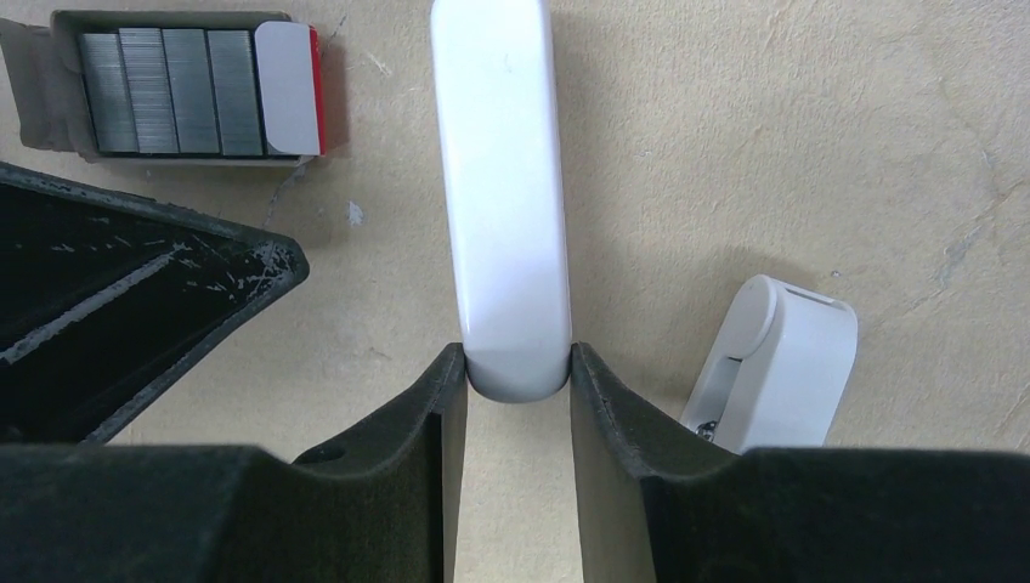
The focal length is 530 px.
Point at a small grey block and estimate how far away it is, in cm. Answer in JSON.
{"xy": [97, 45], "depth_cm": 15.0}
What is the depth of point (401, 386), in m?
0.182
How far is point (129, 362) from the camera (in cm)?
11.3
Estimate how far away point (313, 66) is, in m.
0.146
